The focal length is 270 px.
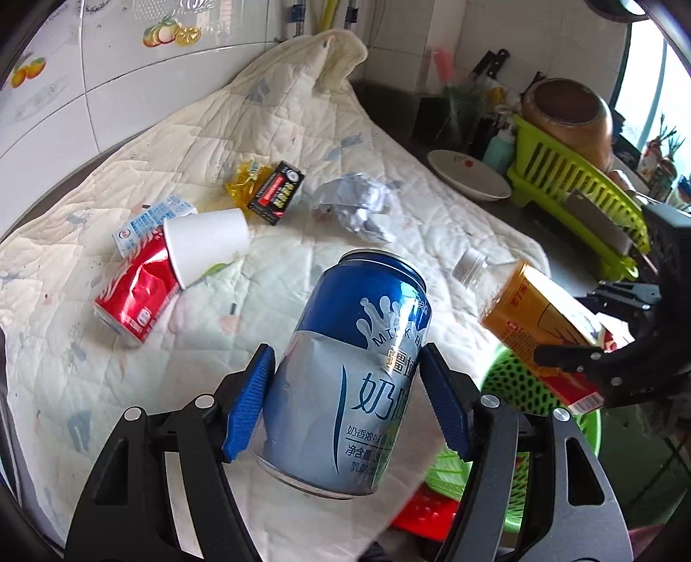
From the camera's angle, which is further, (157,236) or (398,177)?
(398,177)

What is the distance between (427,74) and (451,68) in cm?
6.8

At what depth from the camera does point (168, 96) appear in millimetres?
270

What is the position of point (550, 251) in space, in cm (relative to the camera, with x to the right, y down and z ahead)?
(37.7, -5.1, 38.9)

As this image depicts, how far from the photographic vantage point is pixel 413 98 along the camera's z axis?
1.730ft

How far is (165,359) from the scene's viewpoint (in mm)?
194

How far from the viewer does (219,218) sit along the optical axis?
0.782 feet

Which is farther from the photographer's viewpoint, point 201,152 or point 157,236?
point 201,152

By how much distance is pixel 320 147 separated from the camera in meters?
0.419

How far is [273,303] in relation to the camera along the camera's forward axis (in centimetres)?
24.9

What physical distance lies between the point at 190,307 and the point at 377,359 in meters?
0.214

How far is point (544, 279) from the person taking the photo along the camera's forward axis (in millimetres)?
152

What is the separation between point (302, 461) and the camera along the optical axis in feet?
0.252

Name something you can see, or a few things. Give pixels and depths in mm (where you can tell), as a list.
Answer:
- yellow wrapper (242, 184): 295 mm
- brown pot (566, 113)
- black box (276, 192): 319 mm
- green mesh basket (514, 388)
- quilt (280, 129): 349 mm
- crushed red can (133, 298): 170 mm

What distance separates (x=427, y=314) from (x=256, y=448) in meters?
0.096

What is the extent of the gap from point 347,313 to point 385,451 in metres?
0.060

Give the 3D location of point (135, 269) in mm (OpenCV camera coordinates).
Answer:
(-183, -9, 176)

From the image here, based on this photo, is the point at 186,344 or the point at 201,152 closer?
the point at 186,344
